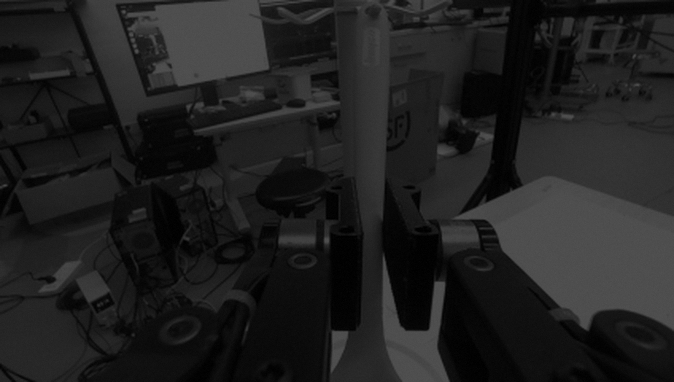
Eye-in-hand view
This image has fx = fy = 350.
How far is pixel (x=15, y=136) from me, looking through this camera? 2.34 m
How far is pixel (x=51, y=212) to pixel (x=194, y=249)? 1.16 m
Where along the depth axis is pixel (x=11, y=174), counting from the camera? 2.41 m
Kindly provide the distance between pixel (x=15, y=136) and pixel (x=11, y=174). 0.28 m
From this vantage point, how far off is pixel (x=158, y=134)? 2.55 m
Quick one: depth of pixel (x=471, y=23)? 3.32 m
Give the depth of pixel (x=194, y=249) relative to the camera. 1.67 m
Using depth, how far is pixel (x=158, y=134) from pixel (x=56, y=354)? 1.65 m
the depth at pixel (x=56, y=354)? 1.30 m
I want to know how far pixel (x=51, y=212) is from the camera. 2.11 m
